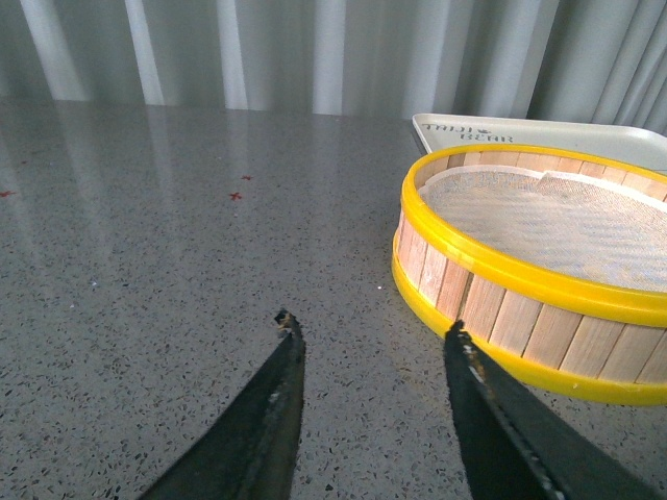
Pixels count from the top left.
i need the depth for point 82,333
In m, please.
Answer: approximately 0.24 m
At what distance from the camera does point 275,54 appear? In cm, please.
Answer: approximately 68 cm
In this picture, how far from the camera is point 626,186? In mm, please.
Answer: approximately 345 mm
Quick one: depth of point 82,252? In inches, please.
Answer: approximately 12 in
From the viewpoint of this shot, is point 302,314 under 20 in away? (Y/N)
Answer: Y
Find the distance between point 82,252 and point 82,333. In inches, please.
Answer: approximately 4 in
